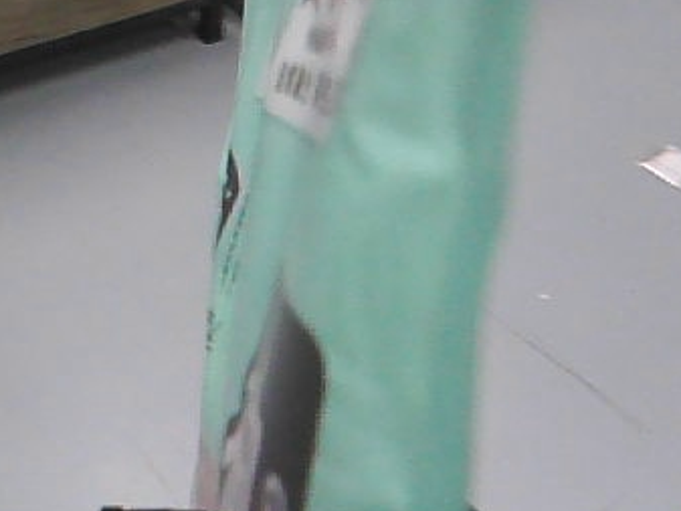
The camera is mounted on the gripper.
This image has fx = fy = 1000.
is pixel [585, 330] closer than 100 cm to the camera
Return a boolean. False
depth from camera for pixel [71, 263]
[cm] 164.8 cm
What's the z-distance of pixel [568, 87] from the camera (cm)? 221.7 cm
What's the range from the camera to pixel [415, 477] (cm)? 7.8 cm
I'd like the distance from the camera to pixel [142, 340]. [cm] 153.4 cm
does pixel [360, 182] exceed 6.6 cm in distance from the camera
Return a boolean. True
